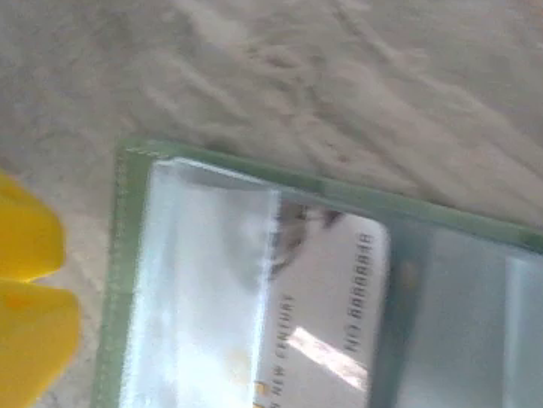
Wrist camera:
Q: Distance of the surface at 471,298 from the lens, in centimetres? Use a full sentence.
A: From the viewpoint of this photo, the surface at 471,298 is 11.7 centimetres away.
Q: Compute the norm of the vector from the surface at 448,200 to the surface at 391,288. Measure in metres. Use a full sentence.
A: As the crow flies, the surface at 448,200 to the surface at 391,288 is 0.023 metres.
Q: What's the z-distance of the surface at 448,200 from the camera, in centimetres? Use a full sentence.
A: The surface at 448,200 sits 11.9 centimetres from the camera.
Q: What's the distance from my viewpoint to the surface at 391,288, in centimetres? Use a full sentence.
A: The depth of the surface at 391,288 is 12.5 centimetres.
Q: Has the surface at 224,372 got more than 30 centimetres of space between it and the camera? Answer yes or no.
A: no
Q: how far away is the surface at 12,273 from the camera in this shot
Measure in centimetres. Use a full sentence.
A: Looking through the camera, the surface at 12,273 is about 14.2 centimetres away.
